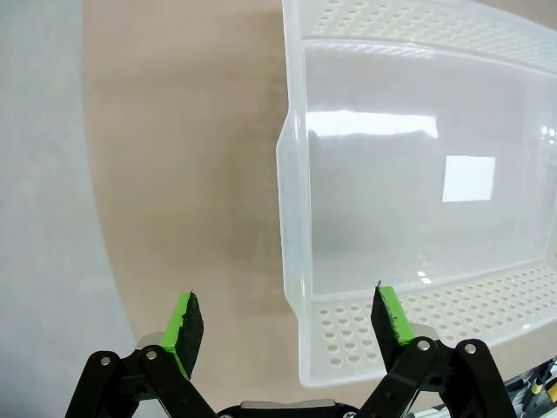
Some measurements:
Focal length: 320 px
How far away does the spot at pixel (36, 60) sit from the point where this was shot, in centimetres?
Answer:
The camera is 16.4 cm from the spot at pixel (36, 60).
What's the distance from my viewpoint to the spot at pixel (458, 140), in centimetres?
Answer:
20.0 cm.
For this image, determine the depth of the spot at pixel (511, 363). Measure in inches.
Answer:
11.8 in from the camera.
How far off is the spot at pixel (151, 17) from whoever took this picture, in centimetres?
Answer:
About 16.5 cm.
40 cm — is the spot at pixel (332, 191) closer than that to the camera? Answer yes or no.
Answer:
Yes.
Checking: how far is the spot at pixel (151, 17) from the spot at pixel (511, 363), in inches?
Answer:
My estimate is 20.6 in.
